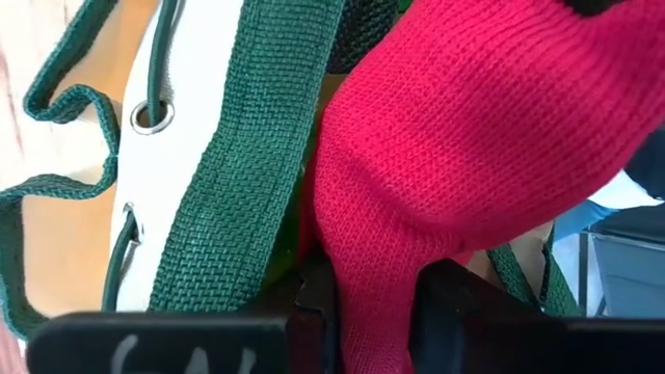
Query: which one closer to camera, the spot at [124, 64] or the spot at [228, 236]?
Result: The spot at [228, 236]
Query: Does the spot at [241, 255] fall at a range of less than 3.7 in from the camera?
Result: Yes
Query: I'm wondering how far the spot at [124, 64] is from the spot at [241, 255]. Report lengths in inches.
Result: 6.2 in
